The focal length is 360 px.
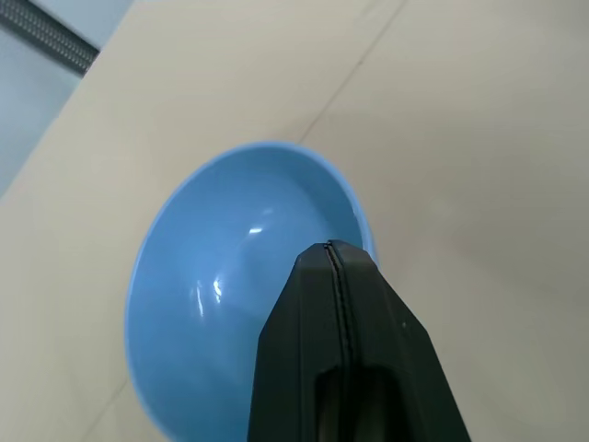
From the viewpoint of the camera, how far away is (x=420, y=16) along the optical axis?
9.18 inches

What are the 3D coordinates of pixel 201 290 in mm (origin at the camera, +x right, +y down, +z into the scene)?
(-57, 41, 220)

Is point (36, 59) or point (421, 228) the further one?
point (36, 59)

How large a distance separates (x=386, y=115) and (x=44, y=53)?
758mm

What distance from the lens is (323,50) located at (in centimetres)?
27.4

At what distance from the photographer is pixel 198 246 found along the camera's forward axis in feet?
0.725

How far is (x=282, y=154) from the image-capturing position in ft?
0.597

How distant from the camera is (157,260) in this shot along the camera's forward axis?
212mm

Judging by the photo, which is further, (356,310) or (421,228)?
(421,228)

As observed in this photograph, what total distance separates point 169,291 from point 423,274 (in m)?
0.141

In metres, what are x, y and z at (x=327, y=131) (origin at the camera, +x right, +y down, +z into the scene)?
(0.022, -0.062, 0.245)

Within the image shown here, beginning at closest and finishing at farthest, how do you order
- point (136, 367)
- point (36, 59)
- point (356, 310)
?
point (356, 310), point (136, 367), point (36, 59)

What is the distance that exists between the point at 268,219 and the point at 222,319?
64 mm

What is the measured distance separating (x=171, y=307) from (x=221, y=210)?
6.3 cm

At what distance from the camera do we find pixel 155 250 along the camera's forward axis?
0.692ft

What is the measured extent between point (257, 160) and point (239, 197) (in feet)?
0.095

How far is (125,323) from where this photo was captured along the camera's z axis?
0.194 meters

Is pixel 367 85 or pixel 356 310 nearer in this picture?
pixel 356 310

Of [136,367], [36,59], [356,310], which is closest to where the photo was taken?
[356,310]

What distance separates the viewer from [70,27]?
2.250 ft

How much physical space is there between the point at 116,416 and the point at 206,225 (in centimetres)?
17.0

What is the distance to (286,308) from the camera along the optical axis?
0.069 meters

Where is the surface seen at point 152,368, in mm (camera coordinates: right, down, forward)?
(-73, 76, 186)
